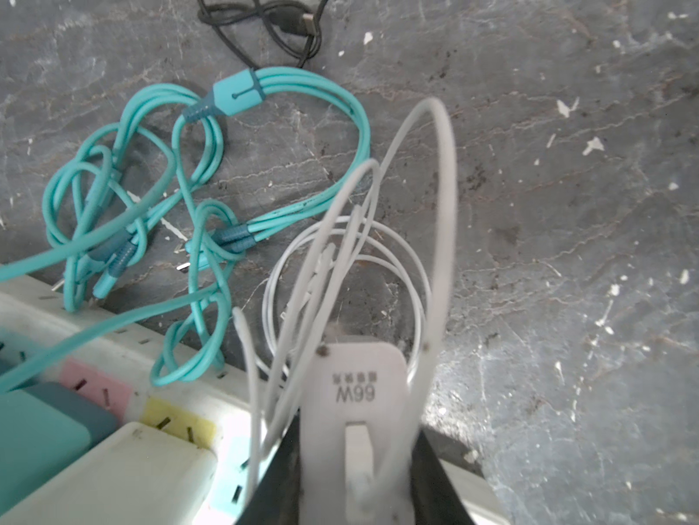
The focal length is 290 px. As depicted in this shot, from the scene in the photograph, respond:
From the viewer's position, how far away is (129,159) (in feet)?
0.555

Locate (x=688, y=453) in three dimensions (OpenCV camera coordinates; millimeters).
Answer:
(180, 94, 148)

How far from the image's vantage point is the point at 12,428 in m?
0.111

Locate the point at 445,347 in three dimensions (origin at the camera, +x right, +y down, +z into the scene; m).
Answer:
(0.052, 0.043, 0.157)

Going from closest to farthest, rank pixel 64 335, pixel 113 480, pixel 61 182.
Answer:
pixel 113 480, pixel 64 335, pixel 61 182

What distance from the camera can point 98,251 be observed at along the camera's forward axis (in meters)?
0.155

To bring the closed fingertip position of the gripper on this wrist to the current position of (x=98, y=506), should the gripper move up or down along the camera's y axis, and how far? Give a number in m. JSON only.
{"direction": "down", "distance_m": 0.025}

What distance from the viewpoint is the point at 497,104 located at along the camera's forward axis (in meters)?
0.155

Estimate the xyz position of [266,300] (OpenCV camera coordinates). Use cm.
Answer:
(-4.5, 2.0, 16.3)

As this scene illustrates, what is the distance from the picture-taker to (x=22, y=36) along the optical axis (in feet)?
0.569

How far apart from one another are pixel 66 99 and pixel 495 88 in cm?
23.9

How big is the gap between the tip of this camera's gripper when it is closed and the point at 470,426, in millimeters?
94

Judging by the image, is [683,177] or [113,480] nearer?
[113,480]

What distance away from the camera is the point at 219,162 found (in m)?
0.162

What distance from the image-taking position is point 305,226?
162 millimetres

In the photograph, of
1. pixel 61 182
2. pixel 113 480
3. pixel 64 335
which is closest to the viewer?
pixel 113 480

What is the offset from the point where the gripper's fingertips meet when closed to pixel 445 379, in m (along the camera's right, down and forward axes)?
(0.049, 0.009, 0.062)

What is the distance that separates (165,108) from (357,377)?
176 millimetres

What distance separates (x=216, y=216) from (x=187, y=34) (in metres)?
0.100

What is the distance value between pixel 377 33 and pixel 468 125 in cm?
6.8

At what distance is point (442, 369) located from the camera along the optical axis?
6.18 inches

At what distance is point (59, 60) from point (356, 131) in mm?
172

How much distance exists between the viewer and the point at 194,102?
15.5 cm

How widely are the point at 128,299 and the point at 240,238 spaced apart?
0.255 feet

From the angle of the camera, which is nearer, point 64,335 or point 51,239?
point 64,335

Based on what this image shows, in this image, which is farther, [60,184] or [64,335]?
[60,184]

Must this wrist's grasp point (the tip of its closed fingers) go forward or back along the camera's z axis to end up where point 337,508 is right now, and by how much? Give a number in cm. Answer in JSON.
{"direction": "back", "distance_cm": 2.4}
